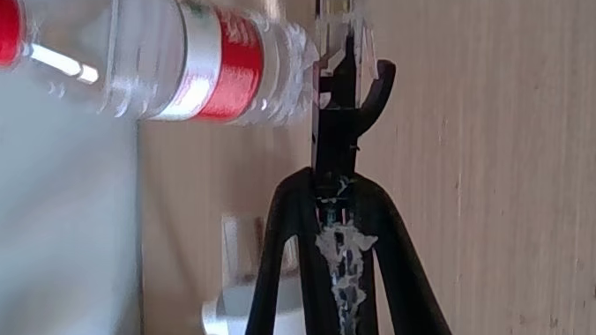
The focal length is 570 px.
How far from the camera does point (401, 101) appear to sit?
361 mm

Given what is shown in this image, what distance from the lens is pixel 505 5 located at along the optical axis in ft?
1.061

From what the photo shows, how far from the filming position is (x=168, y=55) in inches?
11.65

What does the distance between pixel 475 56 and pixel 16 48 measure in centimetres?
23.9

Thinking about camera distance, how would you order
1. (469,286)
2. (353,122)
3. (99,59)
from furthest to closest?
1. (469,286)
2. (99,59)
3. (353,122)

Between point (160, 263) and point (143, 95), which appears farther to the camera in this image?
point (160, 263)

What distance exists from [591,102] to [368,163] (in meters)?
0.134

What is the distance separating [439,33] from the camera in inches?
13.67

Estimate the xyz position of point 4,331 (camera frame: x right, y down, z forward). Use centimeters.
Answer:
(-23.2, 13.0, 43.0)

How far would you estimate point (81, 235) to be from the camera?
0.483m

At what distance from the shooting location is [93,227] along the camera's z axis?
19.37 inches

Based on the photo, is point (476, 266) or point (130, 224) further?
point (130, 224)

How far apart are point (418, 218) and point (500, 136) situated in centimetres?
6.8

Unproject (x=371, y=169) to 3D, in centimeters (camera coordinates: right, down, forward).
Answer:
(4.7, 0.2, 37.2)

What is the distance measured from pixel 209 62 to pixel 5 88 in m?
0.216

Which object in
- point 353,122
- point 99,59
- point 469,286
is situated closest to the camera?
point 353,122

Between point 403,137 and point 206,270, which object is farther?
point 206,270

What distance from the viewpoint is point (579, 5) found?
11.80 inches

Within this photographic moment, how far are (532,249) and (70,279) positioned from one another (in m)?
0.366

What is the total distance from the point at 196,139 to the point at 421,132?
0.206 m

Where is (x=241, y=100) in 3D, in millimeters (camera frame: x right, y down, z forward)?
(-34, -40, 342)

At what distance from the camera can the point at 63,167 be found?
1.549ft

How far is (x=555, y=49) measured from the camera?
306 mm
